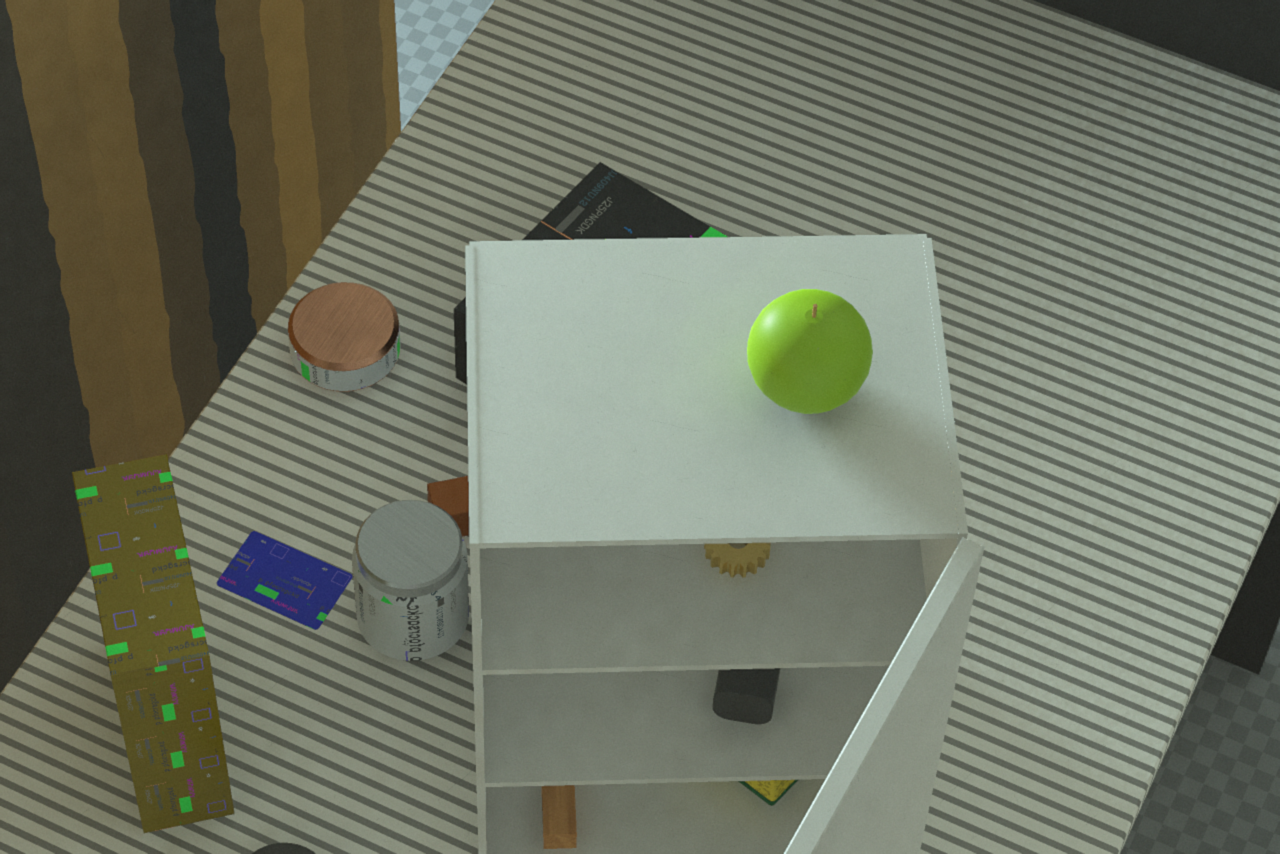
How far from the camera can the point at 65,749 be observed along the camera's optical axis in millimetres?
2227

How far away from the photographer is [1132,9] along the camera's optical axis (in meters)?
2.63

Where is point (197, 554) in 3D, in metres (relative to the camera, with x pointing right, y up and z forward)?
(-0.326, -0.094, 2.325)

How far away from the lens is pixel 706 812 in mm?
2206

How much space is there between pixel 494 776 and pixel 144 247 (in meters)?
0.89

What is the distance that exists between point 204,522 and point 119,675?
33.4cm

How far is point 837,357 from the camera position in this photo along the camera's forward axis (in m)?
1.83

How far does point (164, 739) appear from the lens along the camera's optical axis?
2097 mm

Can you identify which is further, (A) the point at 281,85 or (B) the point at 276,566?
(A) the point at 281,85

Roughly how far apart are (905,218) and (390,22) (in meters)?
0.78

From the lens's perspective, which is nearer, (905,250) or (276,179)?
(905,250)

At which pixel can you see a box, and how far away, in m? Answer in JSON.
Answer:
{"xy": [154, 642], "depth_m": 2.033}

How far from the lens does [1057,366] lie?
244.8 centimetres

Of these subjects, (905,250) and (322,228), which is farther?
(322,228)

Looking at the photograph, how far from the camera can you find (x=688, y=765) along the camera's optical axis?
2.07 m

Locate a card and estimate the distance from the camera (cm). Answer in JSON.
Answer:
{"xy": [284, 580], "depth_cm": 231.3}

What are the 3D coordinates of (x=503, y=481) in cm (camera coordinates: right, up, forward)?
(-8.0, -3.2, 184.9)

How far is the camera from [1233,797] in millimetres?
3174

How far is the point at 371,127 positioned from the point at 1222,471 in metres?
1.11
